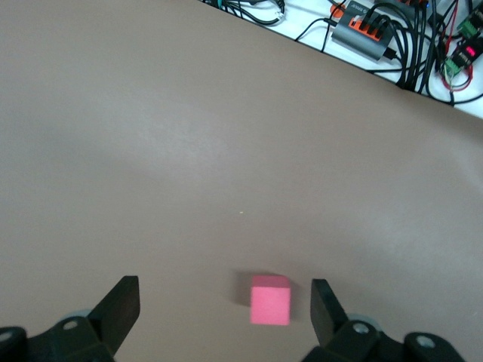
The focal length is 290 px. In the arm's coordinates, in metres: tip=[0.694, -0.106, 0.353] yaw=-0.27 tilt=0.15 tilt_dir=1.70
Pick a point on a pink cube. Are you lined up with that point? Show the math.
Pink cube: pixel (270, 289)
Spot straight below the gripper: (250, 228)
Gap right in the picture ~ 0.031 m
Gap up in the picture ~ -0.091 m
Picture right, in the arm's axes = (cos(yaw), sin(yaw)) = (cos(-0.27), sin(-0.27)) = (0.964, -0.267)
Picture up, in the arm's axes = (-sin(yaw), cos(yaw)) = (0.267, 0.964)
Move = gap right * picture right + gap up * picture up = 0.031 * (0.964, -0.267) + (-0.091) * (0.267, 0.964) = (0.006, -0.096) m
Goal = tip + move = (0.694, -0.106) + (0.006, -0.096) = (0.700, -0.202) m
Distance to move = sqrt(0.006**2 + (-0.096)**2) = 0.096 m
Lined up (within 0.02 m)? 0.096 >= 0.02, so no
